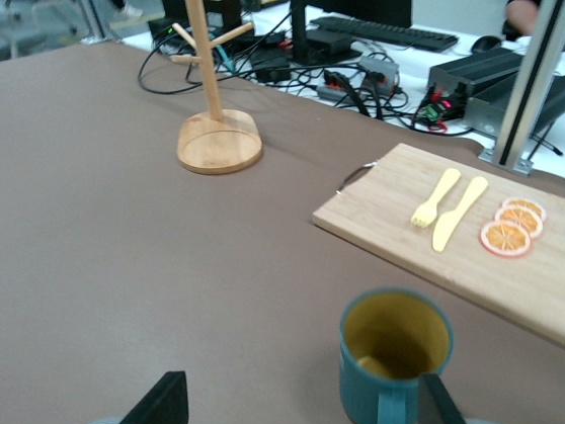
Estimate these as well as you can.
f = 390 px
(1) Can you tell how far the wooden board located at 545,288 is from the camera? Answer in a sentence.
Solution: The photo places the wooden board at a depth of 41.9 centimetres.
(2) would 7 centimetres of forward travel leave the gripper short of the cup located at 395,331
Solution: Yes
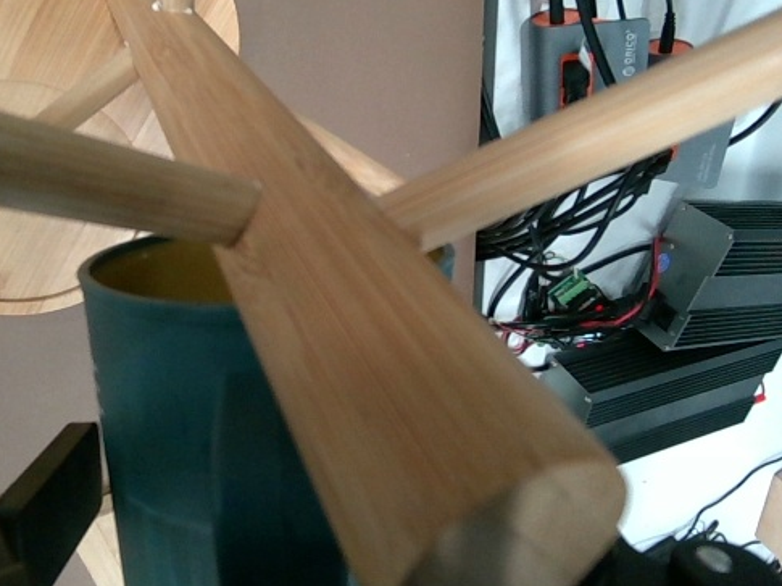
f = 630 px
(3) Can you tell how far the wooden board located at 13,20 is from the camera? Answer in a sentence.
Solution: The photo places the wooden board located at 13,20 at a depth of 26.5 centimetres.
